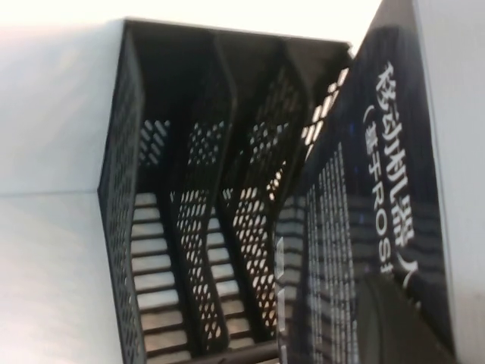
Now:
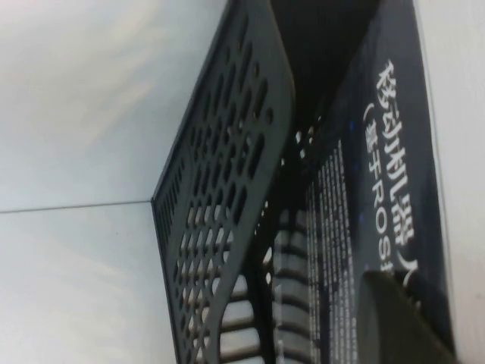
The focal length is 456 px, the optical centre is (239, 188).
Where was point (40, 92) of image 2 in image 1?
[10, 97]
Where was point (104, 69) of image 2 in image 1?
[51, 81]
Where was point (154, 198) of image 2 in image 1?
[98, 188]
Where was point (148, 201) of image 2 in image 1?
[95, 191]
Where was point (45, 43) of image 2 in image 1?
[13, 64]
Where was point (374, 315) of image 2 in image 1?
on the gripper
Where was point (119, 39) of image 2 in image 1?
[58, 61]
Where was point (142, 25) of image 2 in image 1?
[72, 52]
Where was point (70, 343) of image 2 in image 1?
[35, 282]
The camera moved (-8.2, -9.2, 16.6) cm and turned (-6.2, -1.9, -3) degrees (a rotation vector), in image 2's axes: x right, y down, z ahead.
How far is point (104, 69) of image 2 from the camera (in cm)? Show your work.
Match in image 1: (51, 81)
Lens distortion: small
With the camera's turn undone = (51, 81) rotated by (6.2, 1.9, 3) degrees = (70, 20)
Parallax in y = 20 - 69 = -49 px
Pixels from centre = 20 - 188 = -168 px
Depth = (focal length * move down - pixels from centre * move ahead) / parallax = (456 * (-9.2) - (-168) * 16.6) / (-49) = (-4195.2 - (-2788.8)) / (-49) = -1406.4 / (-49) = 28.7 cm
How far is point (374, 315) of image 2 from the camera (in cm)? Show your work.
Match in image 1: it moves with the camera, so can't triangulate
Depth ~ 9.3 cm
